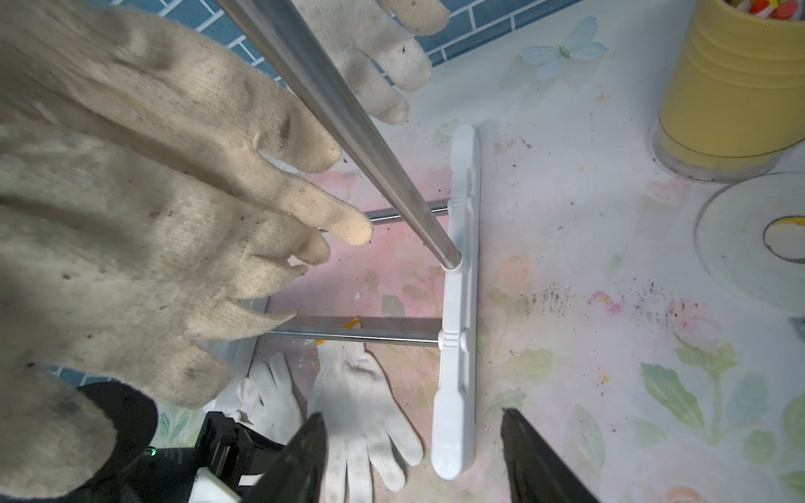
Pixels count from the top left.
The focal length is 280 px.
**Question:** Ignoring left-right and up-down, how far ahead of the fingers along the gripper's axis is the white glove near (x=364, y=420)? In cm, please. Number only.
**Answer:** 16.3

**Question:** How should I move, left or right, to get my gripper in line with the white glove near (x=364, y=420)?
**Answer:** left

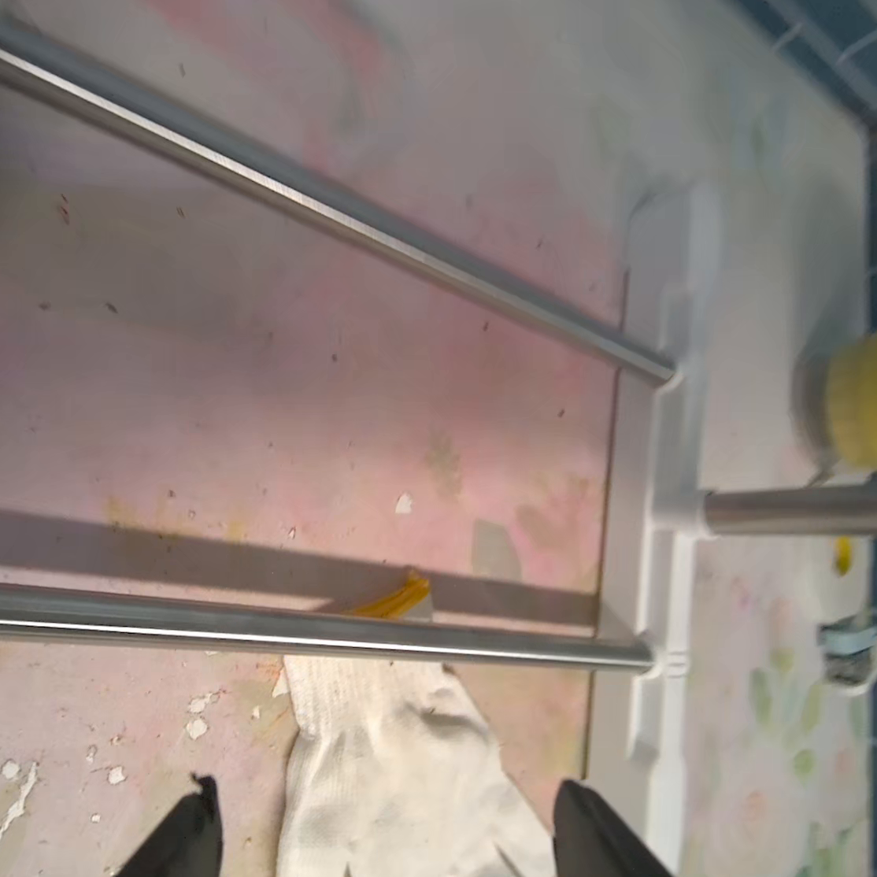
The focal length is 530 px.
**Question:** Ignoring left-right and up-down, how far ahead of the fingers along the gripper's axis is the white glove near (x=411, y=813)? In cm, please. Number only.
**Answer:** 9.4

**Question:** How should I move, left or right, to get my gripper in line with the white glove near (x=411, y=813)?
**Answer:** right

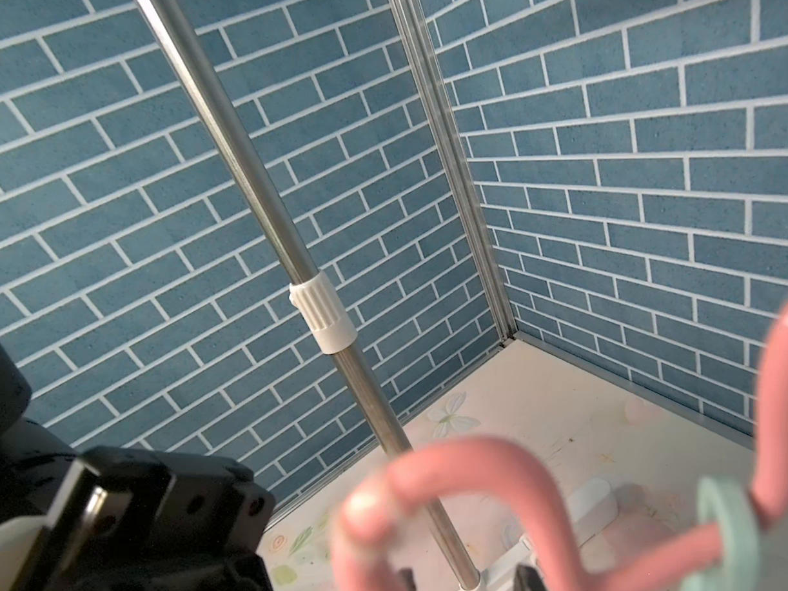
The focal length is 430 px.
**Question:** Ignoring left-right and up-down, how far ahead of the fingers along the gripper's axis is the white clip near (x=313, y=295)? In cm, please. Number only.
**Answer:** 21.0

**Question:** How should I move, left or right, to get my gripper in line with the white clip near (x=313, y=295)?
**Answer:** left

